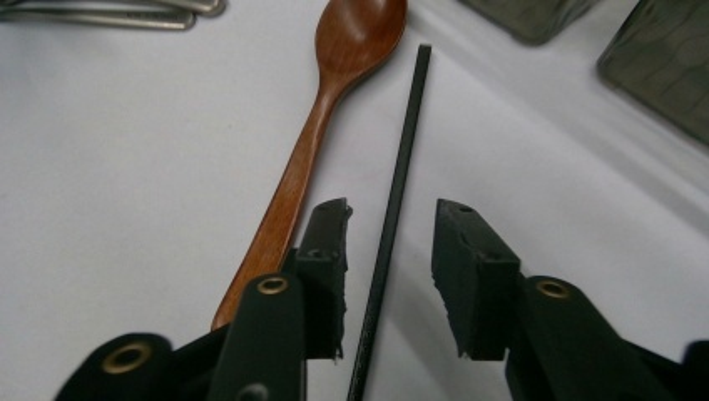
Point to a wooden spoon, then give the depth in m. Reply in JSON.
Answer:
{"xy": [335, 76], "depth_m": 0.161}

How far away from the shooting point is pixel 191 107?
0.582ft

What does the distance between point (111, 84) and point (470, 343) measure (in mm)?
212

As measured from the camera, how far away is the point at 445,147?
154mm

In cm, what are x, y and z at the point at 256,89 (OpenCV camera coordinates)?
(-4.8, -5.5, 17.8)

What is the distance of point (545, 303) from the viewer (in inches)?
2.41

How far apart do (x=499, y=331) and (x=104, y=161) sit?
0.182 metres

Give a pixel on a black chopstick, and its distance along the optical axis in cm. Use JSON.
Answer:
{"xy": [410, 117], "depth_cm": 16.0}

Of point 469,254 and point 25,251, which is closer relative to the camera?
point 469,254

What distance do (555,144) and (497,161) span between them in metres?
0.026

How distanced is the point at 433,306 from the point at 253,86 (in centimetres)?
13.2

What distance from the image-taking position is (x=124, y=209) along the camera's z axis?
0.516ft

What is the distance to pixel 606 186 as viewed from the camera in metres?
0.140

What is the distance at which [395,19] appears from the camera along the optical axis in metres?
0.168

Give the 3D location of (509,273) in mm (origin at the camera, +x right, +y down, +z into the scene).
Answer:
(29, 13, 67)

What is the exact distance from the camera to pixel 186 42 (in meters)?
0.197

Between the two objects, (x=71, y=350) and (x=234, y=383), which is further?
(x=71, y=350)

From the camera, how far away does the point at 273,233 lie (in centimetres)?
13.9

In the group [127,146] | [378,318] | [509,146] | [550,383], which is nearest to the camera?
[550,383]
